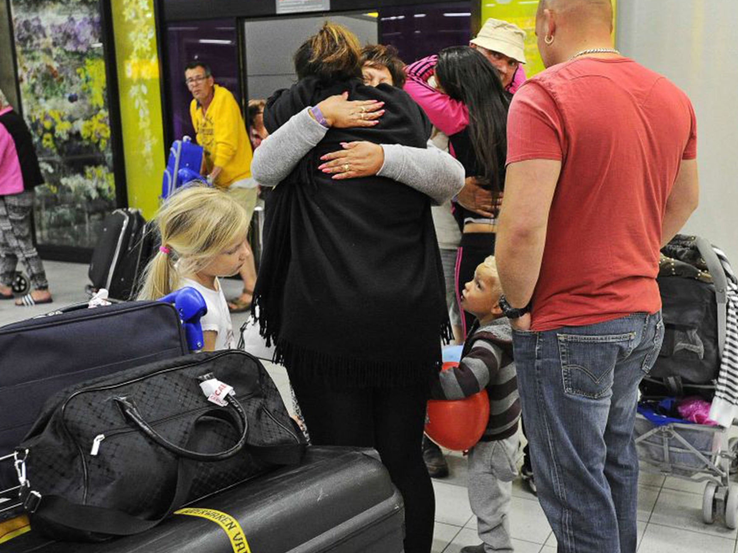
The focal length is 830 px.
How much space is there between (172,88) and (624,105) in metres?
5.97

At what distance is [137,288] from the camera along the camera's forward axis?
13.8ft

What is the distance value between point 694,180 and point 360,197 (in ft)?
2.69

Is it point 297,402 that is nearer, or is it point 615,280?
point 615,280

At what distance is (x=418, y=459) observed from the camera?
2.14 m

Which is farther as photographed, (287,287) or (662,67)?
(662,67)

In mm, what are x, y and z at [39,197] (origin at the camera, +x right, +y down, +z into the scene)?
(-3242, -780, 8179)

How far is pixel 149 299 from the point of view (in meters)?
2.26

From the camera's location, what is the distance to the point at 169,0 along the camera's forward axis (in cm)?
691

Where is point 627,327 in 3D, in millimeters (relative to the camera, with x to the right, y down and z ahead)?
(559, 111, 1779)

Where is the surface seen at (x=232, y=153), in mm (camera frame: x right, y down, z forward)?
(-1040, -932, 6292)

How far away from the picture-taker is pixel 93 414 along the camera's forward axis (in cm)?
131

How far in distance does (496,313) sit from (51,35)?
6557 millimetres

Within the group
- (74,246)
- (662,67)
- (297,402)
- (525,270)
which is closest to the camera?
(525,270)

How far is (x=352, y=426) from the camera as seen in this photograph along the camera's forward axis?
2.02 m

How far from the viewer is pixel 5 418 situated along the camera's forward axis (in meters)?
1.41

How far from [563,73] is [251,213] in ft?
14.9

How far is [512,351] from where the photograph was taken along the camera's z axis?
94.6 inches

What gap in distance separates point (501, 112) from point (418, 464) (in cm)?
132

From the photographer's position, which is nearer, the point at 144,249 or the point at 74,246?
the point at 144,249

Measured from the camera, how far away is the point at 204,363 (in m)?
1.51

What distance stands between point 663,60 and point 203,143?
147 inches

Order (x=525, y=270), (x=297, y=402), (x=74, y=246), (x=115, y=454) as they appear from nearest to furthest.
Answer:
(x=115, y=454), (x=525, y=270), (x=297, y=402), (x=74, y=246)
